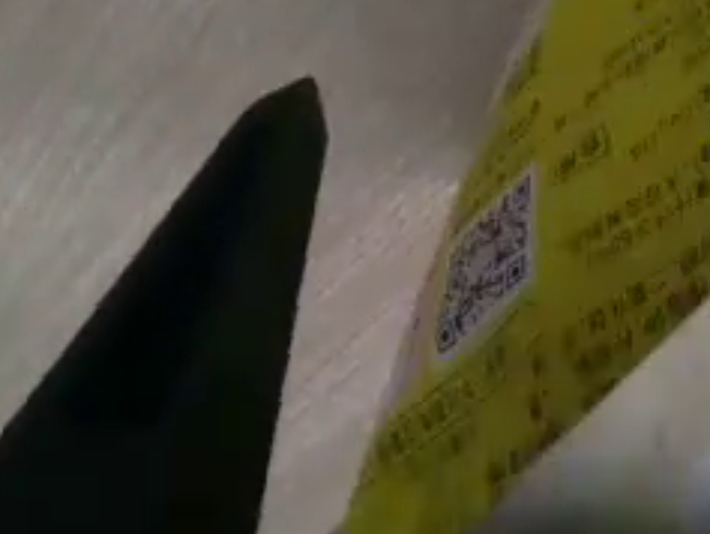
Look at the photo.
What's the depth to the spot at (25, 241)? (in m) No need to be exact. Roughly 0.32 m.
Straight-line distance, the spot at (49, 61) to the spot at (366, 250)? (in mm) Roughly 99 mm.
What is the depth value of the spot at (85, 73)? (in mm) Roughly 280 mm.
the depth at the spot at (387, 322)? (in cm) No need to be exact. Roughly 29 cm.
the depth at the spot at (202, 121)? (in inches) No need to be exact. Roughly 11 in.
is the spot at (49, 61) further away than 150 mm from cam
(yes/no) Yes.
